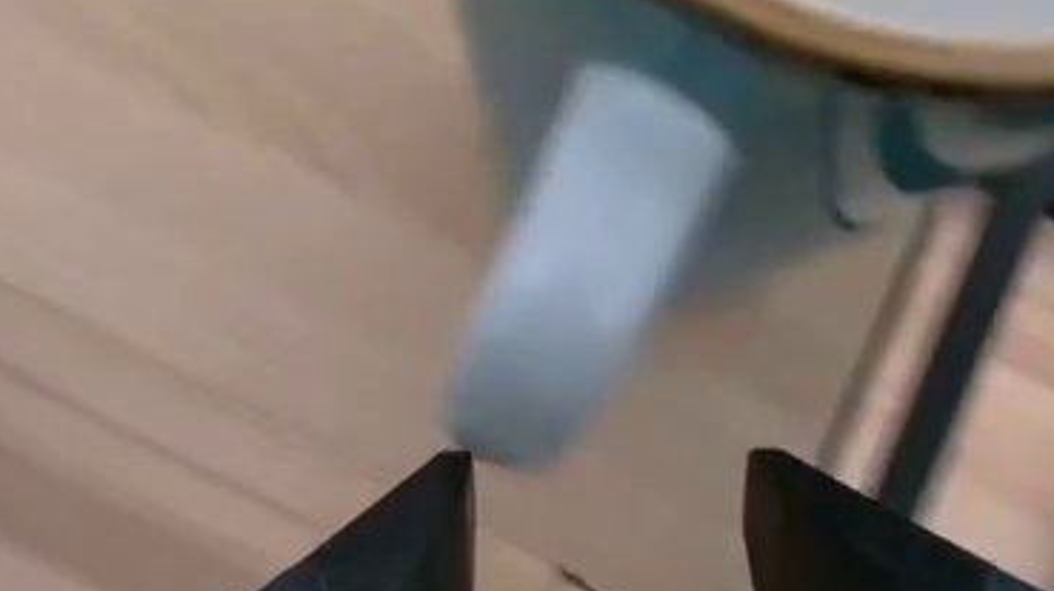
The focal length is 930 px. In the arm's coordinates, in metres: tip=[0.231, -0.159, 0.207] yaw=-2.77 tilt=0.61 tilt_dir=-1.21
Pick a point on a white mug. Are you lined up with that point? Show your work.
White mug: at (815, 4)
Where the gripper would land, going straight down: (583, 512)
Offset right in the image ~ 0.011 m
Offset up in the image ~ 0.033 m
Image right, in the arm's axes = (cos(yaw), sin(yaw)) = (cos(-2.77), sin(-2.77)) = (-0.932, -0.363)
Image up, in the arm's axes = (-sin(yaw), cos(yaw)) = (0.363, -0.932)
Move = offset right * image right + offset up * image up = 0.011 * (-0.932, -0.363) + 0.033 * (0.363, -0.932) = (0.002, -0.035) m
Goal = tip + move = (0.231, -0.159) + (0.002, -0.035) = (0.233, -0.194) m
Distance to move = sqrt(0.002**2 + (-0.035)**2) = 0.035 m
Lined up (within 0.02 m)? 0.035 >= 0.02, so no
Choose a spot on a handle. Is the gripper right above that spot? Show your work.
Handle: at (638, 158)
Where the gripper would land, going straight down: (583, 512)
Offset right in the image ~ -0.001 m
Offset up in the image ~ 0.027 m
Image right, in the arm's axes = (cos(yaw), sin(yaw)) = (cos(-2.77), sin(-2.77)) = (-0.932, -0.363)
Image up, in the arm's axes = (-sin(yaw), cos(yaw)) = (0.363, -0.932)
Move = offset right * image right + offset up * image up = -0.001 * (-0.932, -0.363) + 0.027 * (0.363, -0.932) = (0.011, -0.025) m
Goal = tip + move = (0.231, -0.159) + (0.011, -0.025) = (0.242, -0.184) m
Distance to move = sqrt(0.011**2 + (-0.025)**2) = 0.027 m
Lined up (within 0.02 m)? 0.027 >= 0.02, so no
